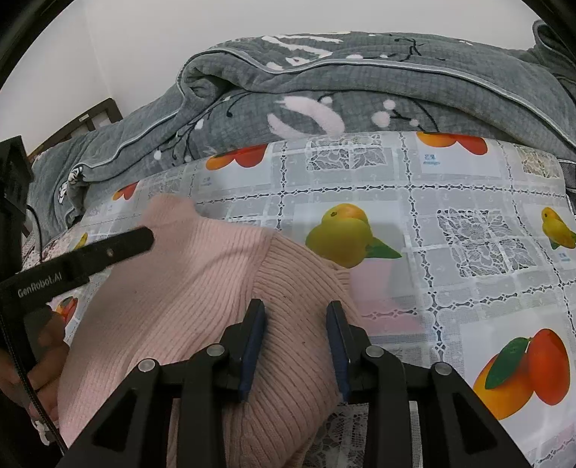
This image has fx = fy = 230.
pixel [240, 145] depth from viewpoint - 29.1 cm
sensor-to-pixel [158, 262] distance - 16.3 cm
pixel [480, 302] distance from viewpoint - 10.6 cm
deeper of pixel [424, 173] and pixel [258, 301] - pixel [424, 173]
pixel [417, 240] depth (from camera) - 16.5 cm
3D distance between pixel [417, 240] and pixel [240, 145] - 24.3 cm
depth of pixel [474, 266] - 12.8 cm
